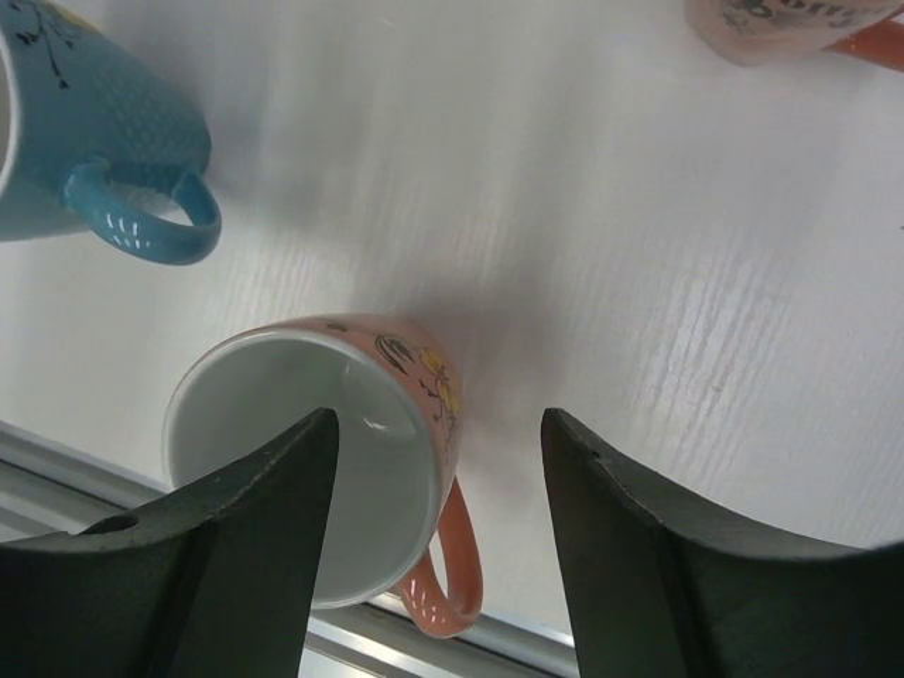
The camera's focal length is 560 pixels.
Would a person facing the camera see the orange mug at pixel 752,31 to the right of the cup at pixel 99,137?
no
Sweeping your eyes across the image from right to left, which do you reach first, the salmon-pink mug at pixel 372,367 or the cup at pixel 99,137?
the salmon-pink mug
If this photo were flipped left-to-right, would the orange mug at pixel 752,31 appear to the right or left of the salmon-pink mug at pixel 372,367?
left
